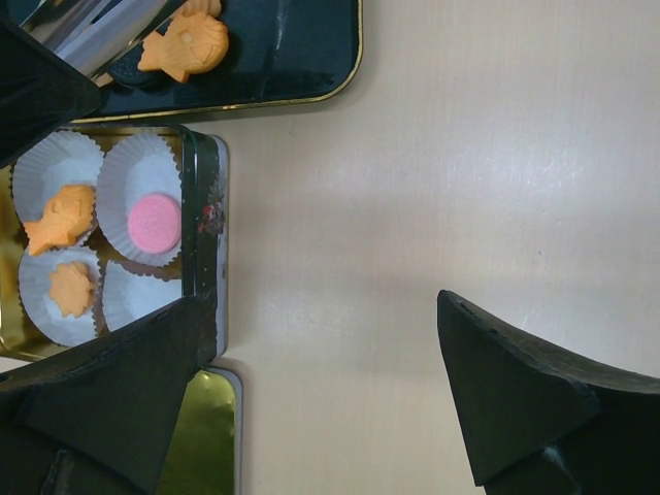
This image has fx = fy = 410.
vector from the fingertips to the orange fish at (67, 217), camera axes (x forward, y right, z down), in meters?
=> [0.150, -0.191, -0.044]
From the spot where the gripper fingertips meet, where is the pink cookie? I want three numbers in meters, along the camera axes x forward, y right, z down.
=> [0.149, -0.125, -0.044]
